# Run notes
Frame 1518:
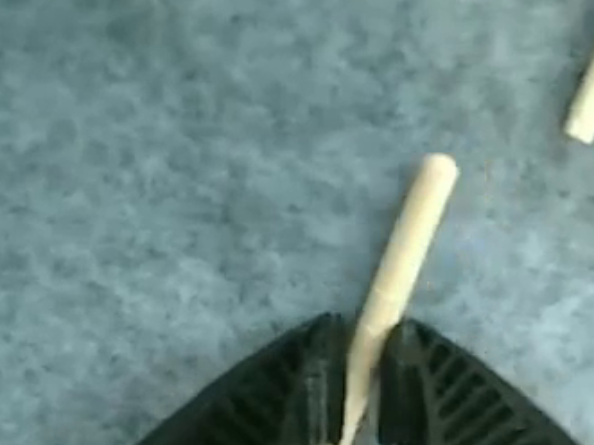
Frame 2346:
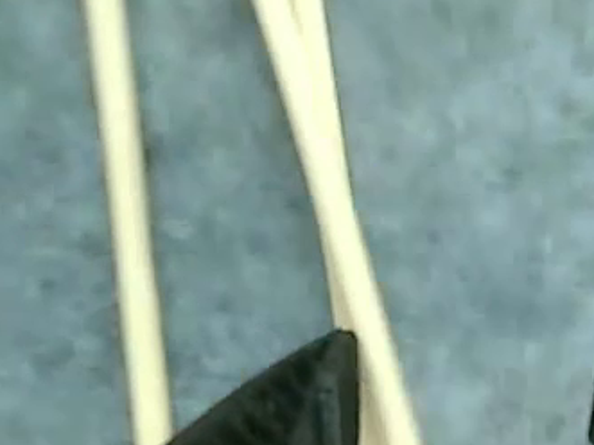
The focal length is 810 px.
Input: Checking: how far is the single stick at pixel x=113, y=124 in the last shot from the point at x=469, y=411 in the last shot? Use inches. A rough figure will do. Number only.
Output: 3
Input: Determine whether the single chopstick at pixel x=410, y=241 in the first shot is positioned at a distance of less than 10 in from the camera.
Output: yep
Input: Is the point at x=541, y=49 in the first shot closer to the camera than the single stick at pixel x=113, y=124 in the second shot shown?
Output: yep
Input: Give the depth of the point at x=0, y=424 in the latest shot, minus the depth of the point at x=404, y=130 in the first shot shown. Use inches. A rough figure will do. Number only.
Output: 1
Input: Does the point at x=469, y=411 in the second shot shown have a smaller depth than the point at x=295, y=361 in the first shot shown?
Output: nope
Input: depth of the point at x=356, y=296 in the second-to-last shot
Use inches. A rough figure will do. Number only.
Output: 5
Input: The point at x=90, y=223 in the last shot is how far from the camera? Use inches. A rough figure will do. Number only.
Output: 6
